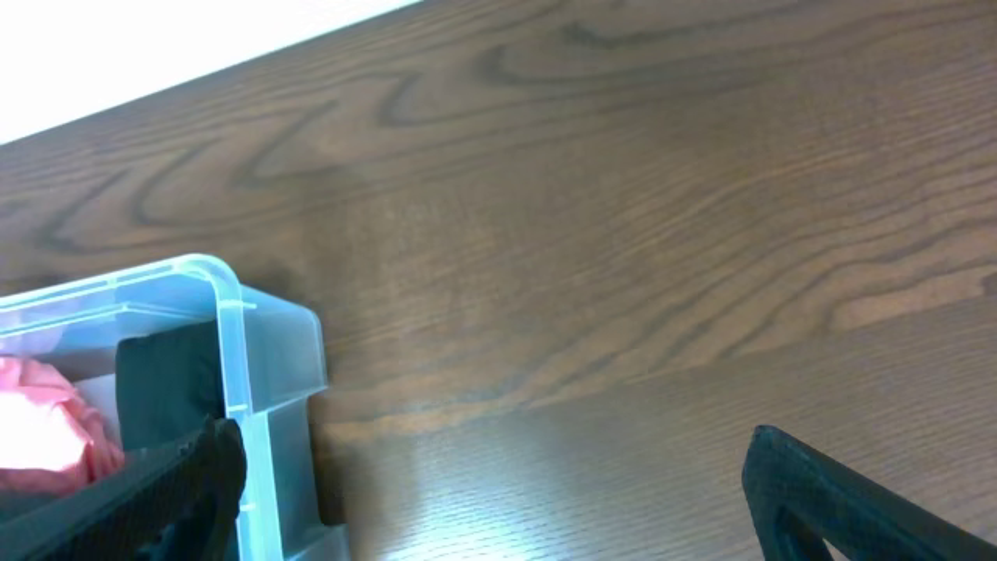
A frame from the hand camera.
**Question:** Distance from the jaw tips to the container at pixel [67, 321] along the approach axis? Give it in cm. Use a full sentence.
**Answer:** Only counting the approach direction, the container is forward of the fingertip plane by 21.3 cm.

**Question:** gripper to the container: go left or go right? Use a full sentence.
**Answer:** To center on the container, the arm must translate left.

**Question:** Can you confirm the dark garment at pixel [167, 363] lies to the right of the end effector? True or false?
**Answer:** false

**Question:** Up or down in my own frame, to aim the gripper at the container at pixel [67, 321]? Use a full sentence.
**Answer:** For pointing at the container at pixel [67, 321], the required vertical shift in the end effector's frame is down.

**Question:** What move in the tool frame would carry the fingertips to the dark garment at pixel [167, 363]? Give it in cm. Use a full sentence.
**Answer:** Using the gripper's own axes, the move from the fingertips to the dark garment at pixel [167, 363] is 23.7 cm to the left, 13.5 cm down and 23.0 cm forward.

